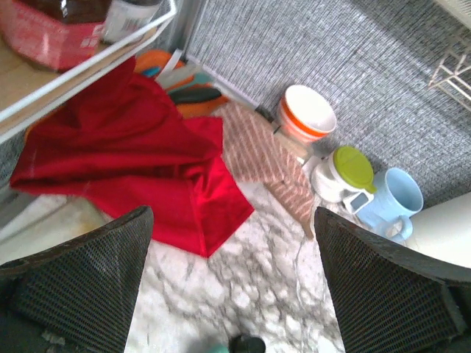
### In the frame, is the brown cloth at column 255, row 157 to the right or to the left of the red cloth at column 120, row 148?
right

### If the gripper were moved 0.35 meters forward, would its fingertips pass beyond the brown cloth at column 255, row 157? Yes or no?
yes

